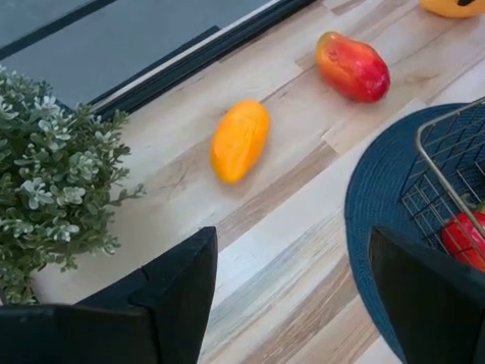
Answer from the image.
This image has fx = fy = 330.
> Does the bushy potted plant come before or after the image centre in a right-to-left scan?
after
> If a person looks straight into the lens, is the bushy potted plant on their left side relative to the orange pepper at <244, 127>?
no
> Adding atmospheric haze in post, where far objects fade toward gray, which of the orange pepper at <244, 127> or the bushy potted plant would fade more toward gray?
the orange pepper
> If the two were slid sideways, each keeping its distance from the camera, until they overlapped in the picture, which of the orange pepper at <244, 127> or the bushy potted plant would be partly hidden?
the orange pepper
